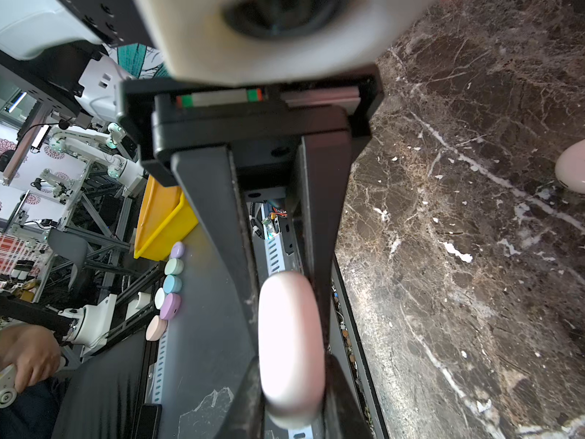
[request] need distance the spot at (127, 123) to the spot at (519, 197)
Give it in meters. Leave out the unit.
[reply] 0.336
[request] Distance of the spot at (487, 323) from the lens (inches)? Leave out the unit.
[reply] 9.2
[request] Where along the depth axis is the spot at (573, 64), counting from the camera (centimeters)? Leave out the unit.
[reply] 26.9
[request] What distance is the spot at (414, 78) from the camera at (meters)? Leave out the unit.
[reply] 0.394
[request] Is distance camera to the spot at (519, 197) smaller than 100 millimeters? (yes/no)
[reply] no
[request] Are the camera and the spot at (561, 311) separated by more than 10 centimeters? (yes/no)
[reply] yes
